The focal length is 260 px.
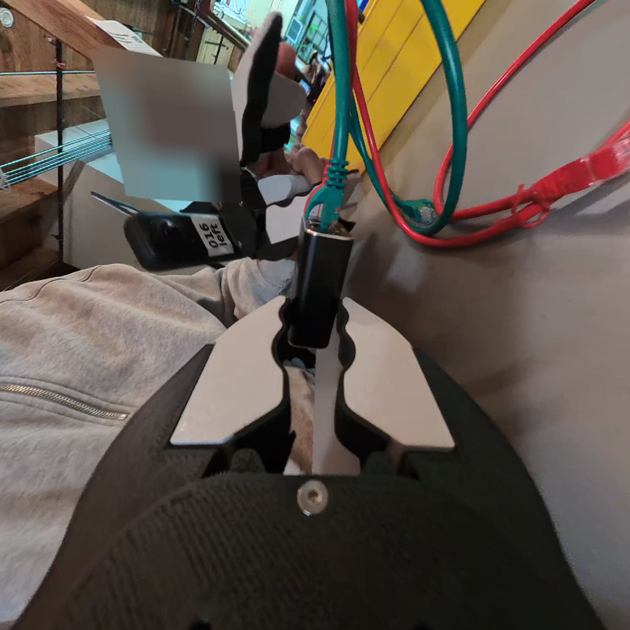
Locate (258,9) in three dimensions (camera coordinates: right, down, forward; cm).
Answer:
(-102.2, -548.9, 474.7)

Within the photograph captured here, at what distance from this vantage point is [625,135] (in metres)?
0.106

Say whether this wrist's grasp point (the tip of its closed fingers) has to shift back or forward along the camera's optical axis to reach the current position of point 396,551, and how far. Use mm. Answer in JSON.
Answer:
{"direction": "back", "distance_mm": 102}

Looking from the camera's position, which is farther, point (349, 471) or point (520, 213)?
point (349, 471)

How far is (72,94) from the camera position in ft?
10.194

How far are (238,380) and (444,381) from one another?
0.208 feet

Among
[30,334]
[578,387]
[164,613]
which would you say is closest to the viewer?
[164,613]

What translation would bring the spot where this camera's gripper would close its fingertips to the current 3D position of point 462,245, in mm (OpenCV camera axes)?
(91, -35, 16)

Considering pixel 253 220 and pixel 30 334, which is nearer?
pixel 253 220

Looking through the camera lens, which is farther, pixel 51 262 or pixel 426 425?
pixel 51 262

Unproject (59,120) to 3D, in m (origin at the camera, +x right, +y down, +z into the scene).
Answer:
(-2.872, -2.182, 2.972)

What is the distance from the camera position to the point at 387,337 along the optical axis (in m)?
0.101

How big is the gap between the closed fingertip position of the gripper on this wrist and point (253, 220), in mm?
113

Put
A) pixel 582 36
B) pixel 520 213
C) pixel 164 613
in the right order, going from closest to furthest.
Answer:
1. pixel 164 613
2. pixel 520 213
3. pixel 582 36

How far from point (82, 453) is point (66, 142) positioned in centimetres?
446.1

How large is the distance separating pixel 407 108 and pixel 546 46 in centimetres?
20.3

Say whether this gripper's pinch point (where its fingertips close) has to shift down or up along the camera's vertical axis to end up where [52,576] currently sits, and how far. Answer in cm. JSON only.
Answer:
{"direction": "down", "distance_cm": 5.0}

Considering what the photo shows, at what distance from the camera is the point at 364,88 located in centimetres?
33.4

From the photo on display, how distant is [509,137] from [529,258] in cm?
10.3

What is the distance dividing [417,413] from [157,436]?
0.219 ft

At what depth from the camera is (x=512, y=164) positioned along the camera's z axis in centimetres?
16.0

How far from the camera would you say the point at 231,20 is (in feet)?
15.568

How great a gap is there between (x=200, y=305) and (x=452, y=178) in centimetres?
35.3

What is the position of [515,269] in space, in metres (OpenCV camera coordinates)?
(0.098, -0.022, 0.129)

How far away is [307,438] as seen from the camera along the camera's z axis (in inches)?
10.14

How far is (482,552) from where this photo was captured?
4.4cm

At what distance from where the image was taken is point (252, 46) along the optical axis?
0.149m
